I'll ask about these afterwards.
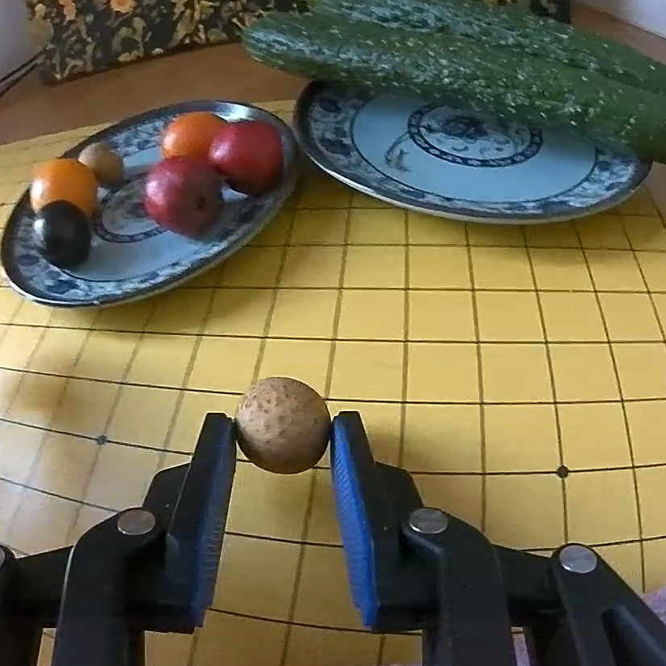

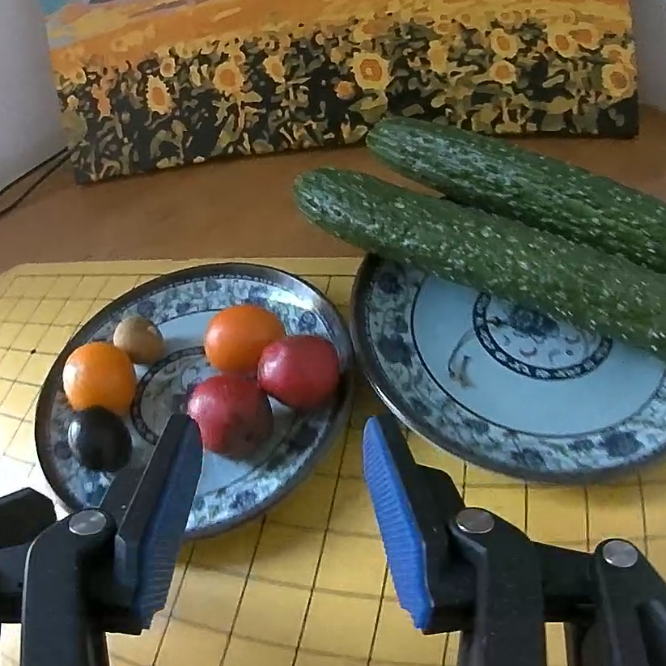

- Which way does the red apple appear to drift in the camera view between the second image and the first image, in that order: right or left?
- left
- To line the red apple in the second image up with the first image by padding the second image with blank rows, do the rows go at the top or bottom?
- bottom
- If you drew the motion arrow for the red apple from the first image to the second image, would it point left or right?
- right
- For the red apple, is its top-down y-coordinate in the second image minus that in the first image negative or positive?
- positive
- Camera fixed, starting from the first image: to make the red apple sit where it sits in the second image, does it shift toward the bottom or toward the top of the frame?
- toward the bottom
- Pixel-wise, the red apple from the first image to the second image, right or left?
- right
